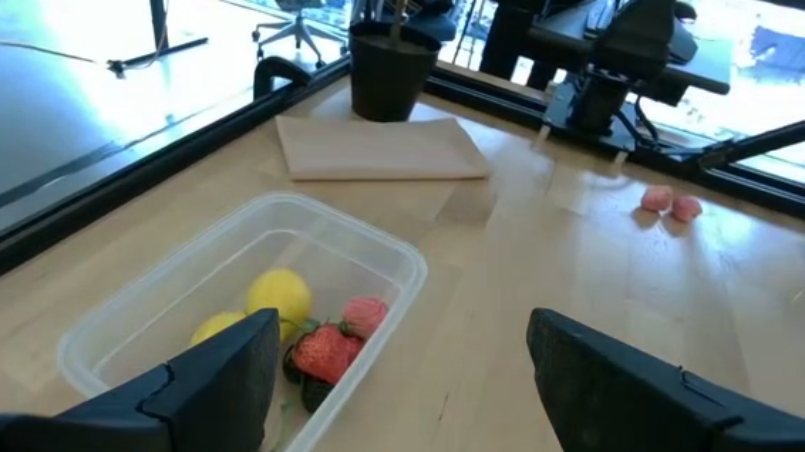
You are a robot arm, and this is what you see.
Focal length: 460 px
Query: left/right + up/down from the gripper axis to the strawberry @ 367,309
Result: Move the gripper 2 millimeters to the left and 74 millimeters down.
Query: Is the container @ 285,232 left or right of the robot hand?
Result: Hmm, left.
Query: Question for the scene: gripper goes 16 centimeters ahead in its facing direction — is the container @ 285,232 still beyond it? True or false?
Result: true
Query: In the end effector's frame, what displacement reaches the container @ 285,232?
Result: The hand-frame displacement from the fingertips to the container @ 285,232 is 57 millimeters to the left, 38 millimeters down and 199 millimeters forward.
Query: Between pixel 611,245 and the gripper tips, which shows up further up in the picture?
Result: In the picture, pixel 611,245 appears further up.
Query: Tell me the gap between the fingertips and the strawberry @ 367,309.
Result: The gap is 175 millimeters.
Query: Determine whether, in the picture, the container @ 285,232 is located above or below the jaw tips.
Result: In the picture, the container @ 285,232 is above the jaw tips.
